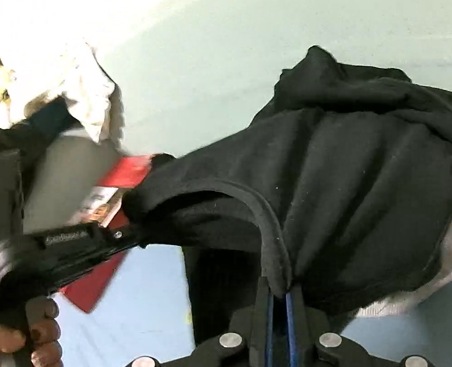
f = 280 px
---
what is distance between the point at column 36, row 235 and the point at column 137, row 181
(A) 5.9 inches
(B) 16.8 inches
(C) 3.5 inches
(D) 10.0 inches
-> (B) 16.8 inches
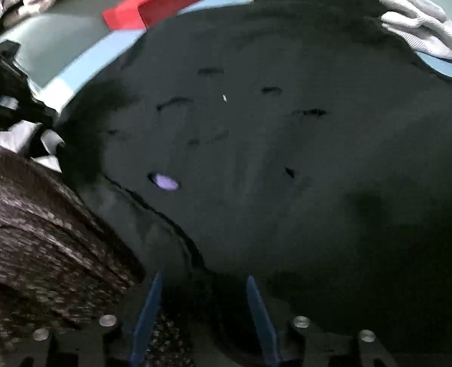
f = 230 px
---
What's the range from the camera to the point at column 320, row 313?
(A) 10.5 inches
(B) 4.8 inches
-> (B) 4.8 inches
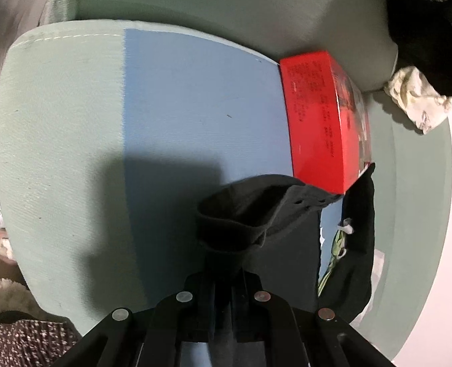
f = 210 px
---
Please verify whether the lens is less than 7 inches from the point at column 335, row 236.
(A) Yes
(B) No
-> (B) No
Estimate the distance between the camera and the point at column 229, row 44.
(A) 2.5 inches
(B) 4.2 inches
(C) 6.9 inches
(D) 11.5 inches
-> (C) 6.9 inches
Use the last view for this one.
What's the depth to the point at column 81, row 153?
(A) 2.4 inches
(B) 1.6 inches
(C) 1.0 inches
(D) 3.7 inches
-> (D) 3.7 inches
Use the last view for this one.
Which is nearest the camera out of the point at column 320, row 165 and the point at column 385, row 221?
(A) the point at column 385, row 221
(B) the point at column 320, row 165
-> (B) the point at column 320, row 165
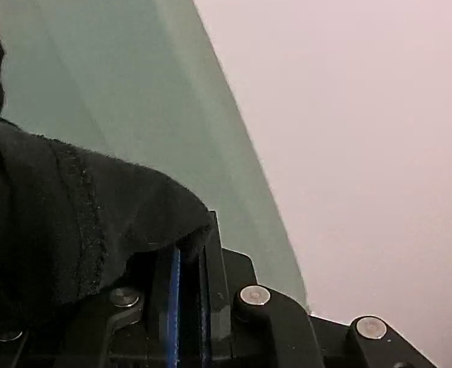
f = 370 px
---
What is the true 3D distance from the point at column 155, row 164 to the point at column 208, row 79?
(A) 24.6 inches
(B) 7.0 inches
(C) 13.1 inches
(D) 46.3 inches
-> (B) 7.0 inches
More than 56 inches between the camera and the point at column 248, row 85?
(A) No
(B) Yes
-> (A) No
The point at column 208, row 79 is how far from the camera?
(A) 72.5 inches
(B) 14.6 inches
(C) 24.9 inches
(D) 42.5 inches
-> (C) 24.9 inches
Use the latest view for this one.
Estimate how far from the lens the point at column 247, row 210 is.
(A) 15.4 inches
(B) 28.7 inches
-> (B) 28.7 inches
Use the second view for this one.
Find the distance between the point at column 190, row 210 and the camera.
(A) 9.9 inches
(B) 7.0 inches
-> (B) 7.0 inches
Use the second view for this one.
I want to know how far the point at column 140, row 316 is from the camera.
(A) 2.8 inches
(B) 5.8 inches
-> (A) 2.8 inches
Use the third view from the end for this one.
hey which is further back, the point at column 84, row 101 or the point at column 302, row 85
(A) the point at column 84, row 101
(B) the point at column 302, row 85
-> (A) the point at column 84, row 101
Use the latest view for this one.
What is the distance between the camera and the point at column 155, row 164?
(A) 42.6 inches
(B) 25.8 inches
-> (B) 25.8 inches
